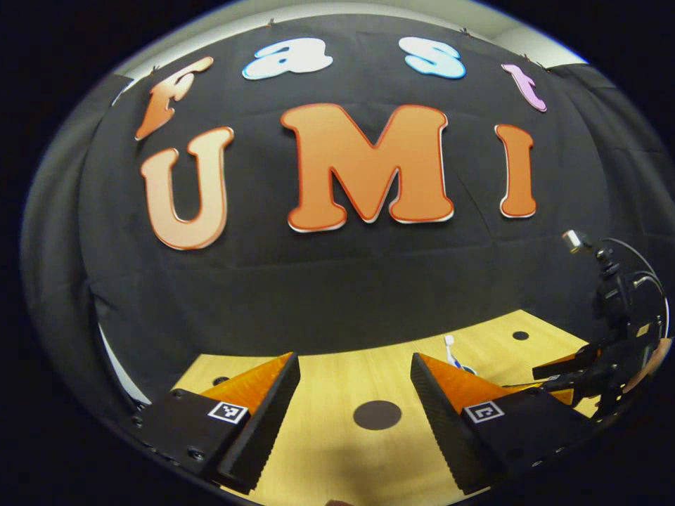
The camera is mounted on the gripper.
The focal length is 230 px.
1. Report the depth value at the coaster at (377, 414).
377 millimeters or so.
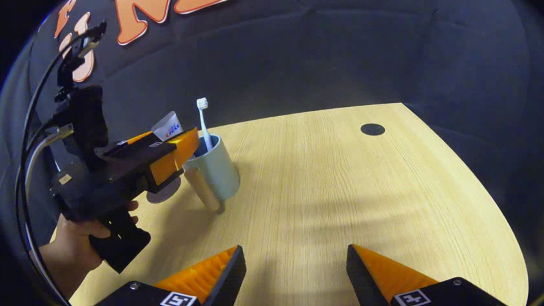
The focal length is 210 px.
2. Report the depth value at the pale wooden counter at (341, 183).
297 millimeters or so.
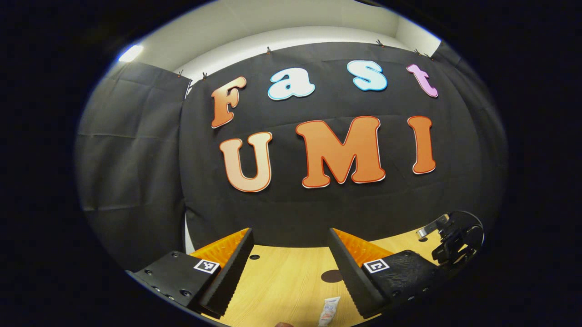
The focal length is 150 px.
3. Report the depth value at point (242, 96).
682 millimeters or so.
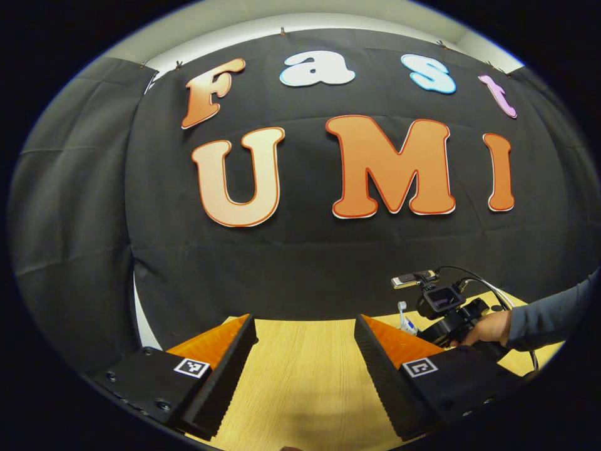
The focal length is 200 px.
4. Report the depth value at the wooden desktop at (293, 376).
387 millimeters or so.
